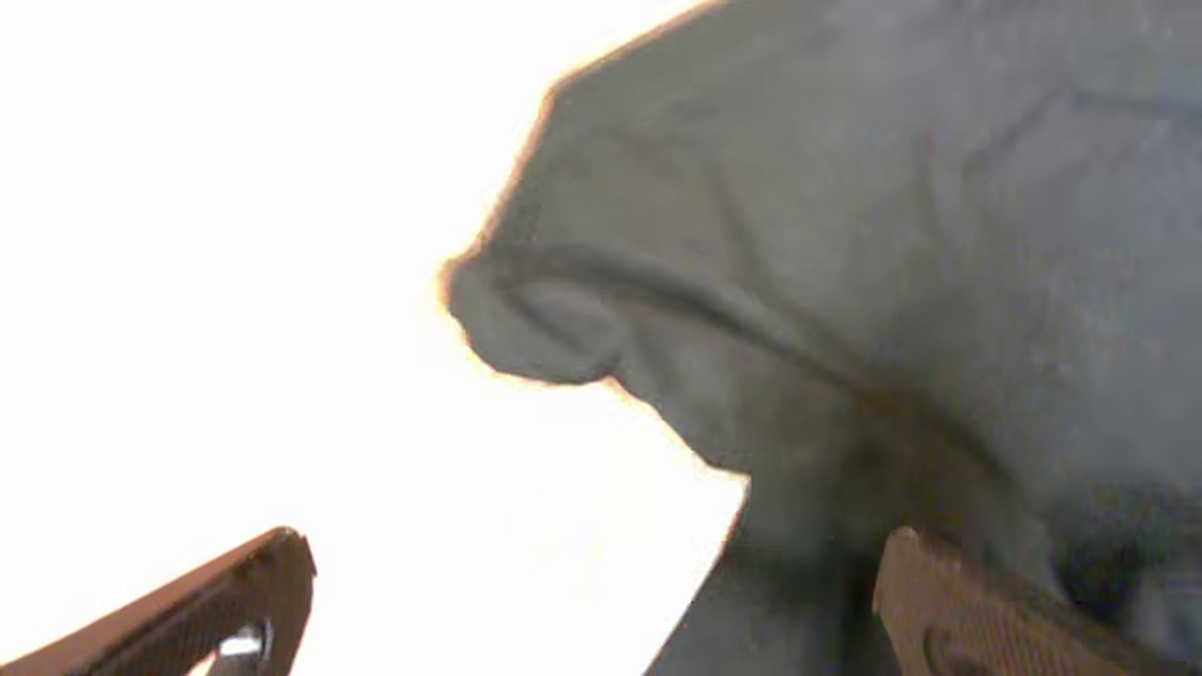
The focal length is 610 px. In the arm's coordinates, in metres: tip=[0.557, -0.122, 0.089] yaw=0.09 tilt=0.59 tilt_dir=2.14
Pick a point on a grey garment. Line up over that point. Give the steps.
Grey garment: pixel (849, 215)
Going straight down, the gripper lands at: (686, 480)
Offset right in the image ≈ 0.047 m
Offset up in the image ≈ 0.077 m
Image right, in the arm's axes = (cos(yaw), sin(yaw)) = (cos(0.09), sin(0.09)) = (0.996, 0.090)
Image up, in the arm's axes = (-sin(yaw), cos(yaw)) = (-0.090, 0.996)
Move = offset right * image right + offset up * image up = 0.047 * (0.996, 0.090) + 0.077 * (-0.090, 0.996) = (0.040, 0.081) m
Target = tip + move = (0.557, -0.122) + (0.040, 0.081) = (0.597, -0.041) m
Distance to move = sqrt(0.040^2 + 0.081^2) = 0.090 m
Lined up before moving (within 0.02 m)? 0.090 >= 0.02, so no
